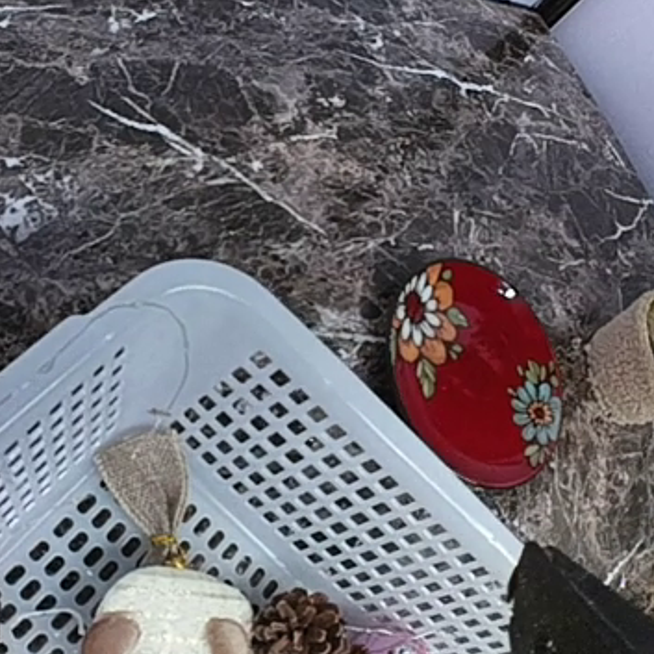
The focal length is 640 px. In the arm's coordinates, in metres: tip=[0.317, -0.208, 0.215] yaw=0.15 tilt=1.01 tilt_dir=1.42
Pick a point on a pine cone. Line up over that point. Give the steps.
Pine cone: at (299, 630)
Going straight down, the gripper lands at: (64, 590)
Error right in the image: about 0.098 m
Error up in the image: about -0.017 m
Image right, in the arm's axes = (cos(yaw), sin(yaw)) = (cos(0.15), sin(0.15)) = (0.989, 0.149)
Image up, in the arm's axes = (-sin(yaw), cos(yaw)) = (-0.149, 0.989)
Move = error right * image right + error up * image up = 0.098 * (0.989, 0.149) + (-0.017) * (-0.149, 0.989) = (0.099, -0.002) m
Goal = tip + move = (0.317, -0.208) + (0.099, -0.002) = (0.416, -0.210) m
Distance to move = sqrt(0.099^2 + (-0.002)^2) = 0.099 m
Lined up before the move (within 0.02 m)? 0.099 >= 0.02, so no
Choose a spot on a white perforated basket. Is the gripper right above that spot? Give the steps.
White perforated basket: at (319, 491)
Going straight down, the gripper lands at: (64, 590)
Error right in the image: about 0.099 m
Error up in the image: about 0.046 m
Image right, in the arm's axes = (cos(yaw), sin(yaw)) = (cos(0.15), sin(0.15)) = (0.989, 0.149)
Image up, in the arm's axes = (-sin(yaw), cos(yaw)) = (-0.149, 0.989)
Move = error right * image right + error up * image up = 0.099 * (0.989, 0.149) + 0.046 * (-0.149, 0.989) = (0.091, 0.060) m
Goal = tip + move = (0.317, -0.208) + (0.091, 0.060) = (0.408, -0.148) m
Distance to move = sqrt(0.091^2 + 0.060^2) = 0.109 m
Lined up (within 0.02 m)? 0.109 >= 0.02, so no
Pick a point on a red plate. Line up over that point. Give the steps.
Red plate: at (480, 389)
Going straight down, the gripper lands at: (64, 590)
Error right in the image: about 0.257 m
Error up in the image: about 0.124 m
Image right, in the arm's axes = (cos(yaw), sin(yaw)) = (cos(0.15), sin(0.15)) = (0.989, 0.149)
Image up, in the arm's axes = (-sin(yaw), cos(yaw)) = (-0.149, 0.989)
Move = error right * image right + error up * image up = 0.257 * (0.989, 0.149) + 0.124 * (-0.149, 0.989) = (0.236, 0.161) m
Goal = tip + move = (0.317, -0.208) + (0.236, 0.161) = (0.553, -0.047) m
Distance to move = sqrt(0.236^2 + 0.161^2) = 0.286 m
Lined up before the move (within 0.02 m)? 0.286 >= 0.02, so no
